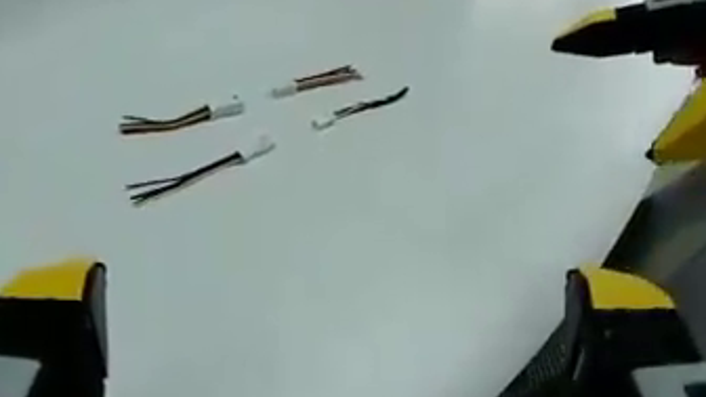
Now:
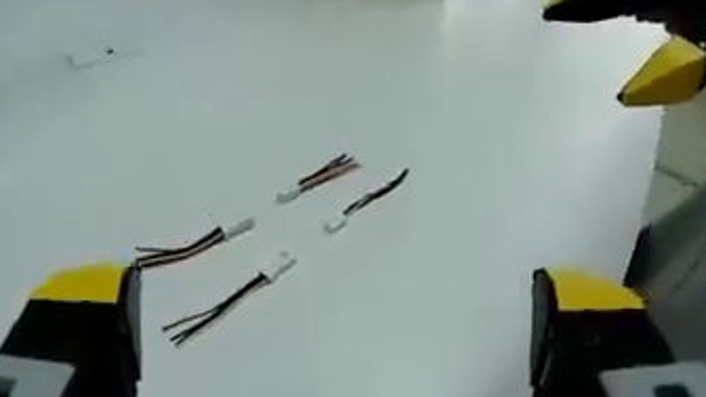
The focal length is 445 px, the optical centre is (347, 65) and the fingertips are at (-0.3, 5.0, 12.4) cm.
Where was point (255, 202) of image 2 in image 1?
[248, 91]
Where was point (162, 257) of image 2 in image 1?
[144, 125]
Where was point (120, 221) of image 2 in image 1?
[114, 93]
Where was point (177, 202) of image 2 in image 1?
[171, 85]
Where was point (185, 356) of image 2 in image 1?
[142, 214]
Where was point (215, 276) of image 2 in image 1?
[191, 150]
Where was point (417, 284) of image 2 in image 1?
[394, 191]
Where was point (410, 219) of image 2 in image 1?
[403, 133]
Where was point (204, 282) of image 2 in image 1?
[179, 154]
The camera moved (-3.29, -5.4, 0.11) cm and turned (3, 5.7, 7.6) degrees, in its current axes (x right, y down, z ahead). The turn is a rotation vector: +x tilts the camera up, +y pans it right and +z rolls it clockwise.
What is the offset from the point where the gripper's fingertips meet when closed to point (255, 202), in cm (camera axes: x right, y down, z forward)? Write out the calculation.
Match in image 1: (248, 91)
Lens distortion: too large to triangulate
Depth ≈ 32.6 cm
Right of the camera ≈ -7.1 cm
Down from the camera ≈ 10.5 cm
Offset = (right, down, depth) − fingertips = (-7.1, 10.5, 32.6) − (-0.3, 5.0, 12.4) = (-6.8, 5.5, 20.2) cm
Between the fingers? no
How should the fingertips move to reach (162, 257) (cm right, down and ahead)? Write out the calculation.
Match in image 1: (144, 125)
Lens distortion: too large to triangulate
Depth ≈ 26.7 cm
Right of the camera ≈ -12.7 cm
Down from the camera ≈ 13.2 cm
Offset = (right, down, depth) − fingertips = (-12.7, 13.2, 26.7) − (-0.3, 5.0, 12.4) = (-12.4, 8.2, 14.3) cm
Between the fingers? no
